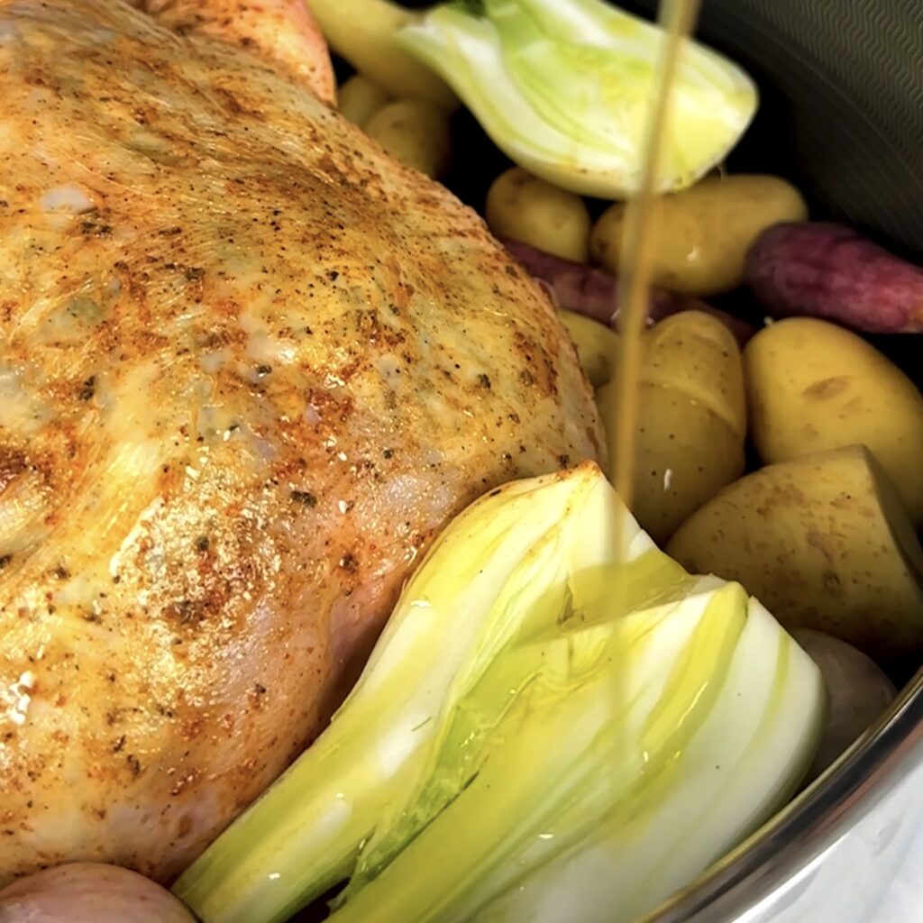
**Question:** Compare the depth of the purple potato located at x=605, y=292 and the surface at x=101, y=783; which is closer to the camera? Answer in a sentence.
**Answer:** Of the purple potato located at x=605, y=292 and the surface at x=101, y=783, the one in front from the camera's view is the surface at x=101, y=783.

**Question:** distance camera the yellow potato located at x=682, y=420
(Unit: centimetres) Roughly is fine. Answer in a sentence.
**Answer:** The range from the camera to the yellow potato located at x=682, y=420 is 44 cm.

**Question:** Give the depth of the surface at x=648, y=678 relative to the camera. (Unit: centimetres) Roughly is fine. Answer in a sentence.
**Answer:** From where the picture was taken, the surface at x=648, y=678 is about 35 cm away.

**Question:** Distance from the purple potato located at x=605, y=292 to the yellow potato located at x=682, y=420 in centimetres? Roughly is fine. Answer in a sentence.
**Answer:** The direct distance between the yellow potato located at x=682, y=420 and the purple potato located at x=605, y=292 works out to 6 cm.

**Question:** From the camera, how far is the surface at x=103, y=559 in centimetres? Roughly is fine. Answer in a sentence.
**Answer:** Along the camera's viewing axis, the surface at x=103, y=559 is 33 cm out.

